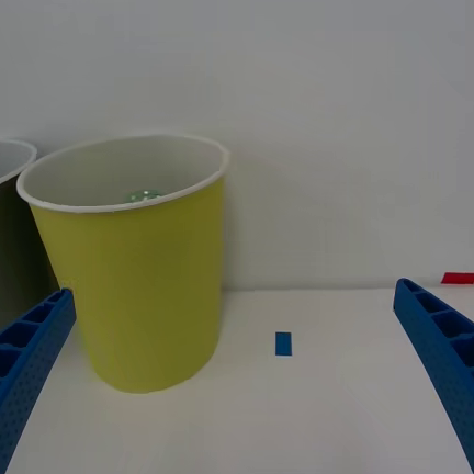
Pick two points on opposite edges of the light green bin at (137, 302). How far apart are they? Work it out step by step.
Actual size: about 27.9 cm
Opposite edges: (109, 139), (203, 364)
Apparent size = sqrt((203 - 109)^2 + (364 - 139)^2) = 244 px
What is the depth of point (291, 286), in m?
0.602
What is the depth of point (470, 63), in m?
0.479
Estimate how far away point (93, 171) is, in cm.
51.2
